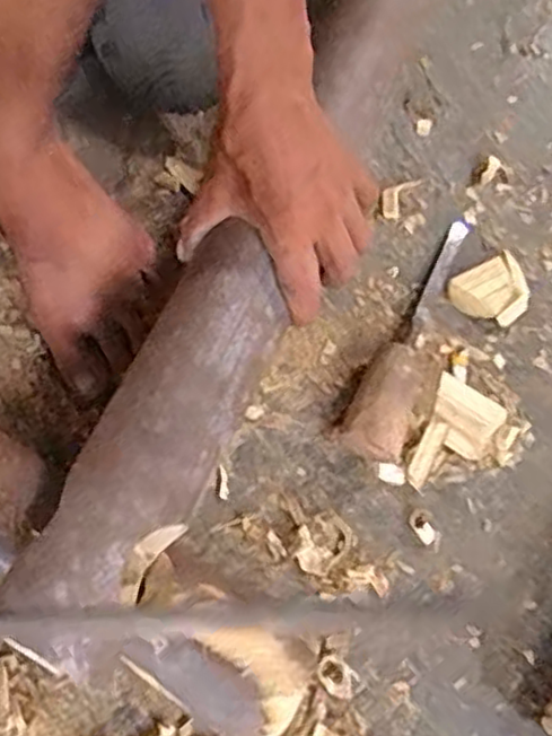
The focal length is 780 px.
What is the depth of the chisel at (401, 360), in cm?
57.5
